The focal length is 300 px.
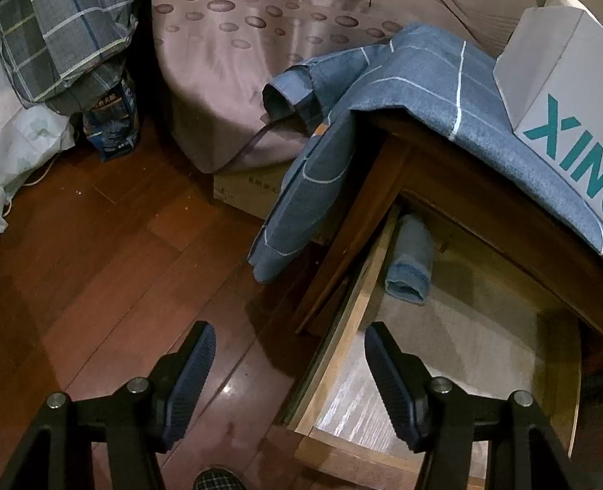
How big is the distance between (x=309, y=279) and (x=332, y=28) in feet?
1.631

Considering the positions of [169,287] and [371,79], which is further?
[169,287]

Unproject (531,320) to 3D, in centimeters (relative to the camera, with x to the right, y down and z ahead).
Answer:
(36.4, 11.9, 35.6)

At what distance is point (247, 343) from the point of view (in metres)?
0.532

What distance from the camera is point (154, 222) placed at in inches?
24.57

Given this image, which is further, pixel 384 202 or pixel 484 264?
pixel 484 264

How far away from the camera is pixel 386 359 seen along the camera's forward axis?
88 millimetres

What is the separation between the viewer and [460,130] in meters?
0.128

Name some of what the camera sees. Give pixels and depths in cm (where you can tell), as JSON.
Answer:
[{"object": "rolled light-blue garment", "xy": [410, 262], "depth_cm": 31.8}, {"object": "leaf-pattern sheet", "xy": [275, 32], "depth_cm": 43.3}, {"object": "blue checked cloth", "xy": [391, 71], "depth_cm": 16.6}, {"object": "white XINCCI shoe box", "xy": [595, 114]}]

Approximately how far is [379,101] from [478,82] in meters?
0.164

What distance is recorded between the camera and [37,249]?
504 millimetres

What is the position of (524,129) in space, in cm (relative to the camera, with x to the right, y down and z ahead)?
(15.5, -7.9, 15.2)

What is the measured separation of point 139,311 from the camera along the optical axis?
1.672 feet

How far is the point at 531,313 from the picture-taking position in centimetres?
36.3

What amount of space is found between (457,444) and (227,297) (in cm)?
55.4

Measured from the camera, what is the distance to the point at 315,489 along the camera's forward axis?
0.406 metres

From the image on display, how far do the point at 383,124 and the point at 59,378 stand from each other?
2.125 ft

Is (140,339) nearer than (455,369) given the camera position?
No
